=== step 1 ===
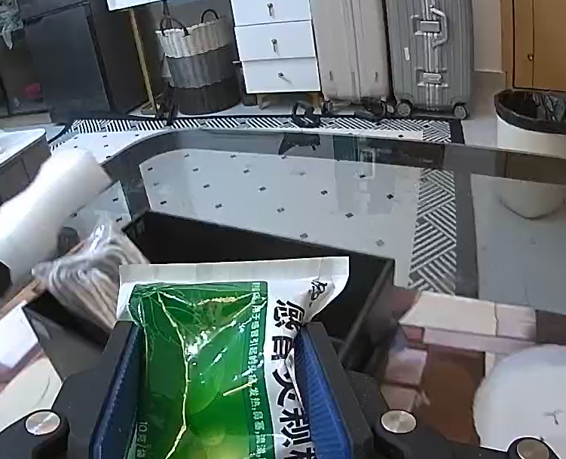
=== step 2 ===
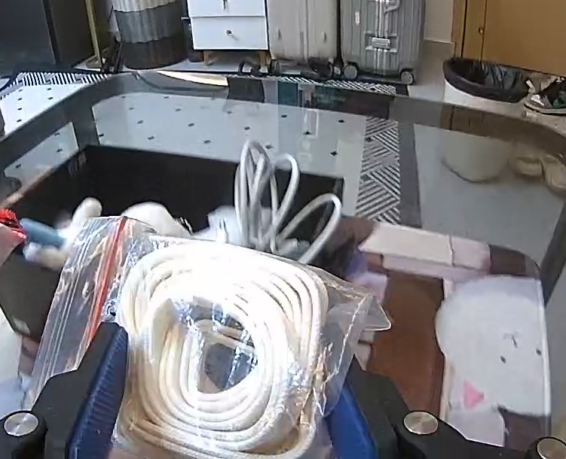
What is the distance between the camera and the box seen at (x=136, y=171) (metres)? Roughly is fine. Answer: 0.3
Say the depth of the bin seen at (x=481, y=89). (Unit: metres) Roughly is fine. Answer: 1.0
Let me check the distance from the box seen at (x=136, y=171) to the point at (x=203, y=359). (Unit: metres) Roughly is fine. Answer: 0.2
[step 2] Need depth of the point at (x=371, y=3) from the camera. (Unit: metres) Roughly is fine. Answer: 1.6
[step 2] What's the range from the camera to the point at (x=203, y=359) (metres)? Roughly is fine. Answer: 0.1
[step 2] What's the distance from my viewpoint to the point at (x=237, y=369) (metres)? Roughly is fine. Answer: 0.1
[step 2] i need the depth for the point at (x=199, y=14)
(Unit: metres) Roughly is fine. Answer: 1.8
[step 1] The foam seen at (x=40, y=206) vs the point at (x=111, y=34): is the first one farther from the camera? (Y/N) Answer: N.
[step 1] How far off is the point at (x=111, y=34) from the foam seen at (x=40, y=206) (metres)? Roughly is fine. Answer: 2.3
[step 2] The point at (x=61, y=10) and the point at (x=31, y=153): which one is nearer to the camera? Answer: point at (x=31, y=153)
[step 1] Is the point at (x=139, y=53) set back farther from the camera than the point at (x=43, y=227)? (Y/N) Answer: Y.
